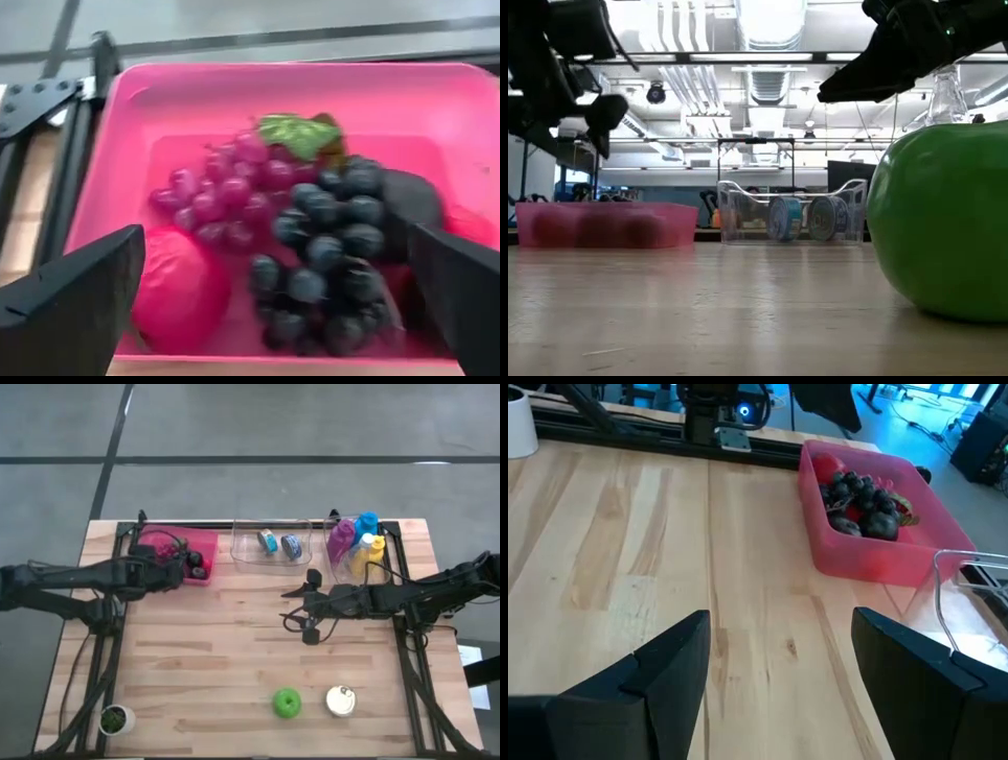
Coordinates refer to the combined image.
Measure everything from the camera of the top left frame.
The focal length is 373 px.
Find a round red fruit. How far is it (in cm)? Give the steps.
Position in the image: (179, 290)
Opposite edges: (172, 353), (193, 240)
Size in the image = √((193 − 172)² + (353 − 240)²) = 115 px
Real size ≈ 6.0 cm
Depth = focal length × real size / size in the image = 373 × 6.0 / 115 = 19.5 cm
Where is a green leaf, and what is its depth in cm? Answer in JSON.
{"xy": [298, 134], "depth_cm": 23.8}
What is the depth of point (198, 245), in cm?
20.2
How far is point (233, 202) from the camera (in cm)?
22.5
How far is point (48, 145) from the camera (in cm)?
30.2
